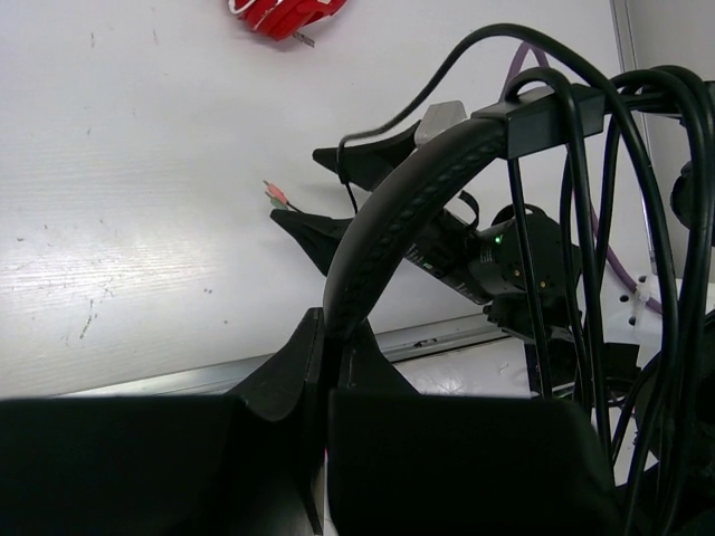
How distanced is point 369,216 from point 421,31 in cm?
60.9

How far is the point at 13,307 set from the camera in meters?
0.433

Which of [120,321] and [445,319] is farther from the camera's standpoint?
[445,319]

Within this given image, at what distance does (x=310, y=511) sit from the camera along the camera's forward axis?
0.080 meters

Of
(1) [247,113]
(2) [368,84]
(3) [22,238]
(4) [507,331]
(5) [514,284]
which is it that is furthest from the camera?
(2) [368,84]

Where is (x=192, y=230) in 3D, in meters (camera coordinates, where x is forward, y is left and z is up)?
(0.495, 0.186, 0.047)

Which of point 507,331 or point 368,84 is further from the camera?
point 368,84

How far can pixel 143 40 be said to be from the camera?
48.9cm

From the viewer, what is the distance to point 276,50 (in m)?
0.540

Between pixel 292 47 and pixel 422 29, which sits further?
pixel 422 29

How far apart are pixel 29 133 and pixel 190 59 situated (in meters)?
0.187

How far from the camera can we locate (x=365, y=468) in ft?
0.102

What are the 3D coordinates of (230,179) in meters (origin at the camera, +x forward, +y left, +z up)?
(0.513, 0.148, 0.109)

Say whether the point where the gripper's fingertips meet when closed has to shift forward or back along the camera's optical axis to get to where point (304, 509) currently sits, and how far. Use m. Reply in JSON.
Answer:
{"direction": "back", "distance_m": 0.075}

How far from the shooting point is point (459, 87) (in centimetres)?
62.8

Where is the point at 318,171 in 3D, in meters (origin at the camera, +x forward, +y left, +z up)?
(0.549, 0.048, 0.126)

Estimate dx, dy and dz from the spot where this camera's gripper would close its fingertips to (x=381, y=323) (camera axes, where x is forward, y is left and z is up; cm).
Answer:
(41.6, -3.7, -4.9)

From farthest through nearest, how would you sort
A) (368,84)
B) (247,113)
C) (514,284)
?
(368,84), (247,113), (514,284)

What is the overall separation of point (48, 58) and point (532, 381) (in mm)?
705

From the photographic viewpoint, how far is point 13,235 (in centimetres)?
43.7

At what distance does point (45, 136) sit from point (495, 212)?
0.558 metres

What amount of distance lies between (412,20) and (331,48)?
0.135m

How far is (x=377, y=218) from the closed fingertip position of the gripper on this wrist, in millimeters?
56

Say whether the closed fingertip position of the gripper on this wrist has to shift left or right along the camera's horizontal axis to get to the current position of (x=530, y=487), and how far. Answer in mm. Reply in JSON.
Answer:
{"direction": "right", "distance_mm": 18}

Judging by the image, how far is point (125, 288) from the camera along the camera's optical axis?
46.8cm

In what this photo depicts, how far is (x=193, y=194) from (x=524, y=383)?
50.9 centimetres

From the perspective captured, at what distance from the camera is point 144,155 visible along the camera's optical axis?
48.2 centimetres
